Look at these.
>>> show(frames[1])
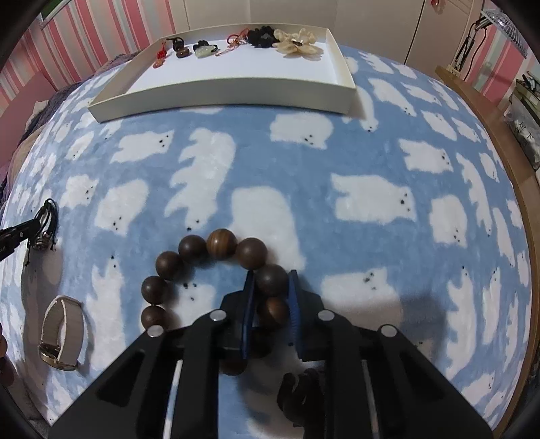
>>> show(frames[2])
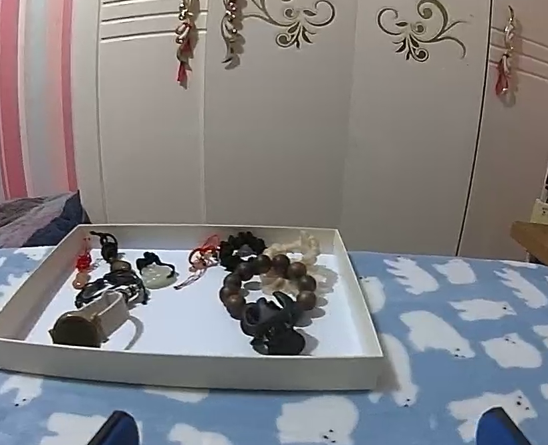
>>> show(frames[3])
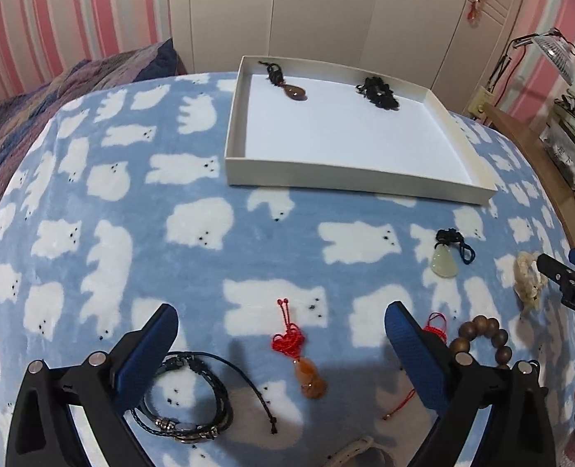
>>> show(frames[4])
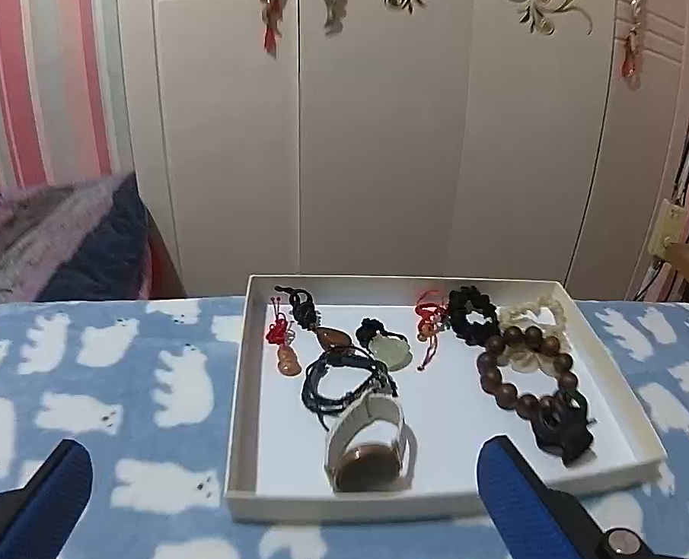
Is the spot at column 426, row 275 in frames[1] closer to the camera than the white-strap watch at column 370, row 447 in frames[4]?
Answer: yep
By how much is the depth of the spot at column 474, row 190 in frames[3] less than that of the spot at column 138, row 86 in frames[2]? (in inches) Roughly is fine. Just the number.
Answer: 33
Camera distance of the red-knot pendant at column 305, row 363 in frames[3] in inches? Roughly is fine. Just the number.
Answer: 6
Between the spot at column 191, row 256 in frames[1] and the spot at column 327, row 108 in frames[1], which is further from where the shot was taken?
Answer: spot at column 327, row 108 in frames[1]
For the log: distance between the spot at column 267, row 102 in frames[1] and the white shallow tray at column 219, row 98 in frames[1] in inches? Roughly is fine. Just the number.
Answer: 2
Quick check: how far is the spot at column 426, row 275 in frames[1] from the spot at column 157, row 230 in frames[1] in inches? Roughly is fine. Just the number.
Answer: 8
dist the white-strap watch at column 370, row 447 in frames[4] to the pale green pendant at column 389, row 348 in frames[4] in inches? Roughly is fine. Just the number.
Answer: 5
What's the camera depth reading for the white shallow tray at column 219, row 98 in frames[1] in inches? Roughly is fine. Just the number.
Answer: 7
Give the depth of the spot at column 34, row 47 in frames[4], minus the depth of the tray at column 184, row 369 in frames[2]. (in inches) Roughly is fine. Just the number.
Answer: 40
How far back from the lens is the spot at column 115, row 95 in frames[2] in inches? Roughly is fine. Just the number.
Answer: 43
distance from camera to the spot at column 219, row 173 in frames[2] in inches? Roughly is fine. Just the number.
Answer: 46
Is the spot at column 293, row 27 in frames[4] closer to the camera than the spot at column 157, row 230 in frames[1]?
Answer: nope
